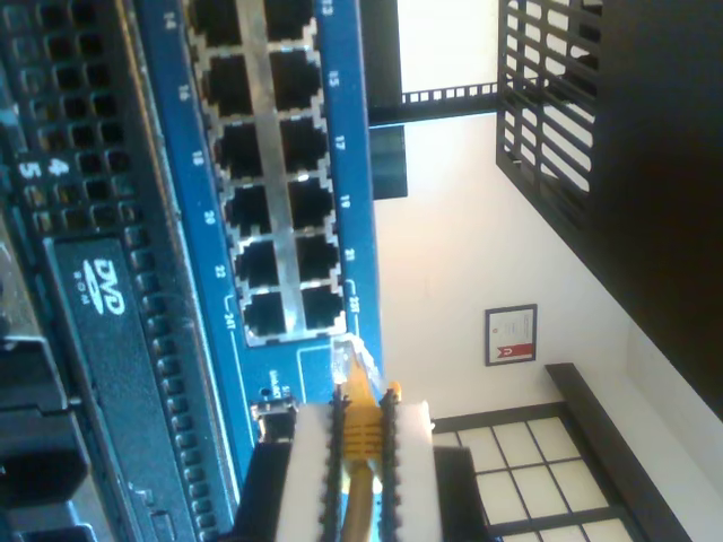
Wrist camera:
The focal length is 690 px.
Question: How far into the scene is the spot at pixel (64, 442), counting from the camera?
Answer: 16.6 cm

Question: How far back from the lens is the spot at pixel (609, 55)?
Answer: 36.8 cm

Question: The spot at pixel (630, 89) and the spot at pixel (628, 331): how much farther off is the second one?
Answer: 377.5 cm

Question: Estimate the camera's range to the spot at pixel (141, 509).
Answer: 17.9 cm

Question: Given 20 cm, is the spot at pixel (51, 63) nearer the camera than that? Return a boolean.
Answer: true

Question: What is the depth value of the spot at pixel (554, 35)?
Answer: 44.2 cm

